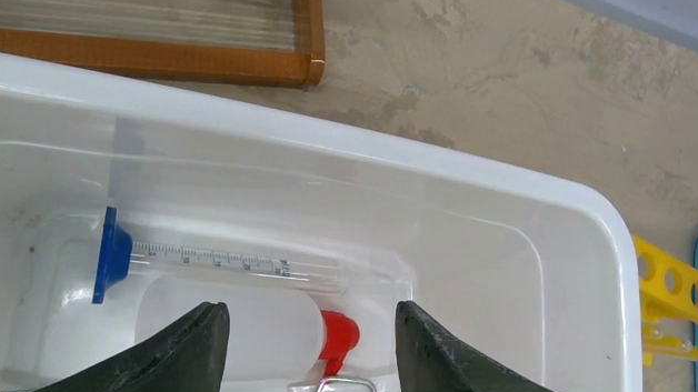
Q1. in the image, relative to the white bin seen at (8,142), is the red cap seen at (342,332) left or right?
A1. Right

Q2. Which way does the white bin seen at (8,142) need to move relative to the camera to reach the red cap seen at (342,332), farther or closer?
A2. Farther

